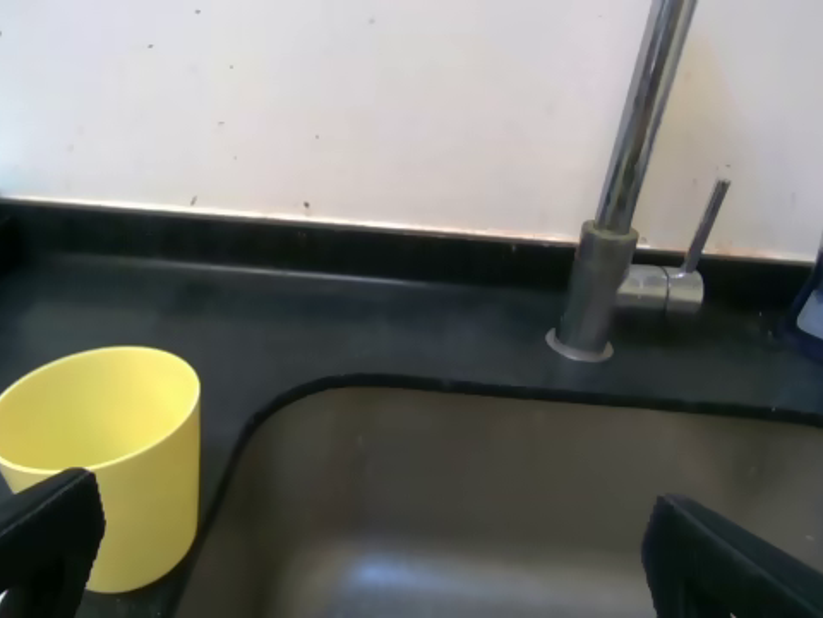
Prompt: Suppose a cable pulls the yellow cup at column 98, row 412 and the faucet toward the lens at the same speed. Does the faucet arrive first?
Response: no

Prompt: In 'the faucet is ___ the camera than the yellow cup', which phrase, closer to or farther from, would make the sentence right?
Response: farther from

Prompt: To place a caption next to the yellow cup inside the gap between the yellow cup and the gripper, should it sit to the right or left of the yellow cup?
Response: right

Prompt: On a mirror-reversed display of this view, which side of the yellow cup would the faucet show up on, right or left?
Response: left

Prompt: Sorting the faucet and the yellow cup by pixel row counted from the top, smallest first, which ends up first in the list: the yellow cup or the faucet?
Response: the faucet

